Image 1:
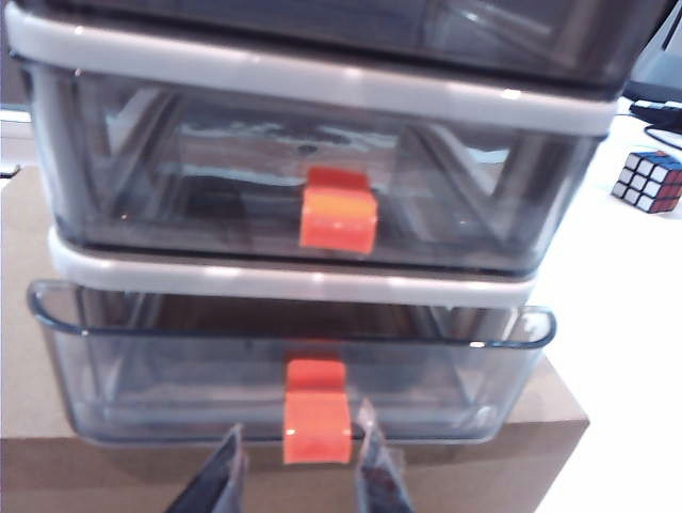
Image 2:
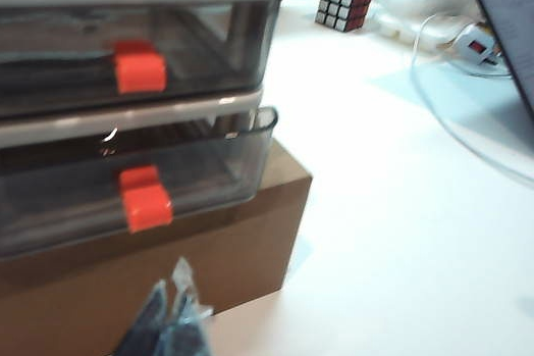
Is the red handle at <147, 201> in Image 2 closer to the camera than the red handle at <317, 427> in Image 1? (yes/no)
No
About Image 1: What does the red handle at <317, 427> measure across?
About 1.7 cm
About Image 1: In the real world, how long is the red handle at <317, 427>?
About 2.6 cm
